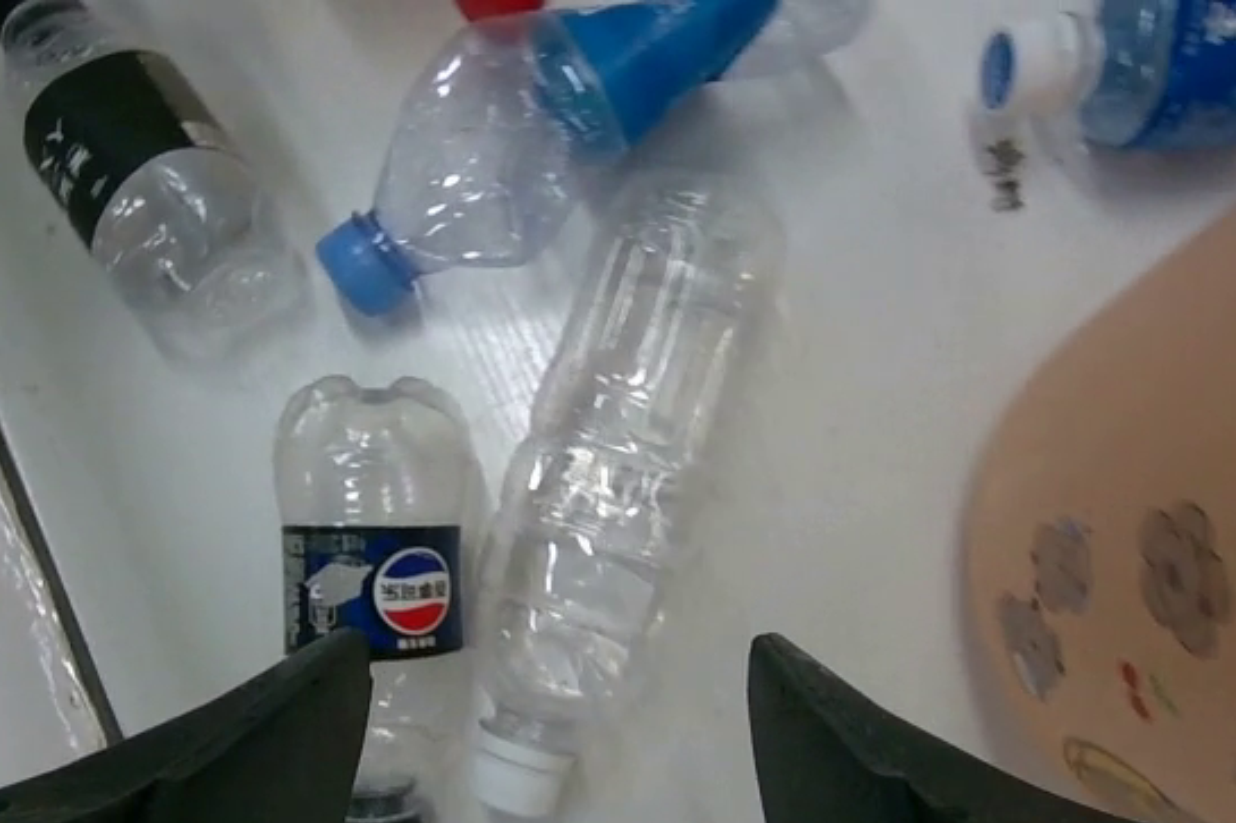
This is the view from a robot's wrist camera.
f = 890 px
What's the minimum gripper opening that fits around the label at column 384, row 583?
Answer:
approx. 5.2 cm
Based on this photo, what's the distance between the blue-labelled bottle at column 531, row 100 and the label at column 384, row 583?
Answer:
approx. 16.4 cm
